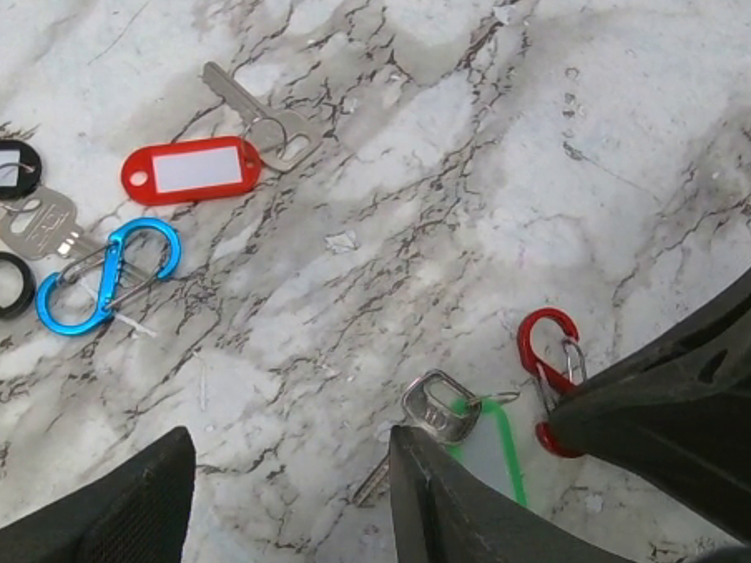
Holding the blue S-shaped carabiner still, which way must the gripper be shifted, right or left as the camera sees it, to end up at the blue S-shaped carabiner?
Left.

If the photo were rotated a quarter turn counterclockwise, would the blue S-shaped carabiner end up nearer the top or bottom?
Bottom.

Which half of the picture (left or right) would you mask so that the red plastic key tag at 208,168 stays visible?
Right.

